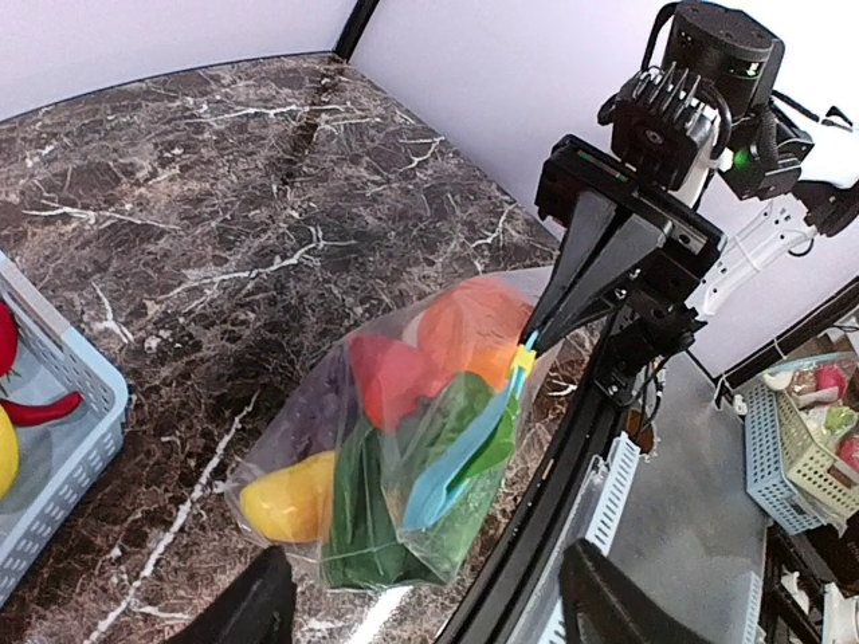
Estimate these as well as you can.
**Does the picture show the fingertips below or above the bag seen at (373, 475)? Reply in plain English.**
In the picture, the fingertips are below the bag seen at (373, 475).

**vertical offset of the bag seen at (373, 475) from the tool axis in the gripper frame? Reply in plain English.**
Move 5.9 centimeters down.

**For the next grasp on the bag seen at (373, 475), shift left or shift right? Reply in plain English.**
For the bag seen at (373, 475), it's left.

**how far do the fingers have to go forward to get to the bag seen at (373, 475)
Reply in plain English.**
9.5 centimeters along the approach axis.

